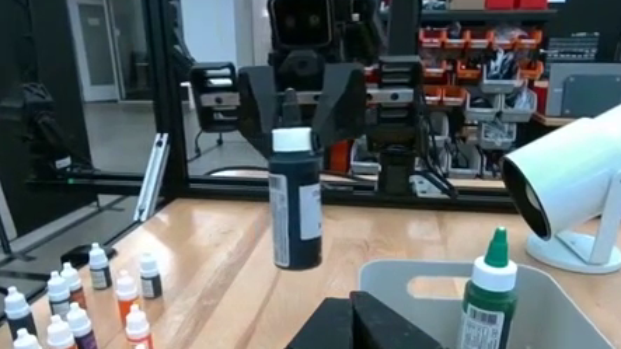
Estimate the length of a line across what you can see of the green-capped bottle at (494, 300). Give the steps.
Real size: about 3.2 cm
Edge pixels: (465, 295), (514, 305)
Size in pixels = sqrt((514 - 465)^2 + (305 - 295)^2) = 50 px
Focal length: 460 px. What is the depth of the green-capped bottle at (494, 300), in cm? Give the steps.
Distance from the camera = focal length * real size / size in pixels = 460 * 3.2 / 50 = 29.4 cm
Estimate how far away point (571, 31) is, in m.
3.615
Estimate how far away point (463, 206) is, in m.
0.688
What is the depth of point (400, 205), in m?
0.702
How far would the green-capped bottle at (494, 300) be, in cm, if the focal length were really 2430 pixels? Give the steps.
Distance from the camera = focal length * real size / size in pixels = 2430 * 3.2 / 50 = 155.5 cm
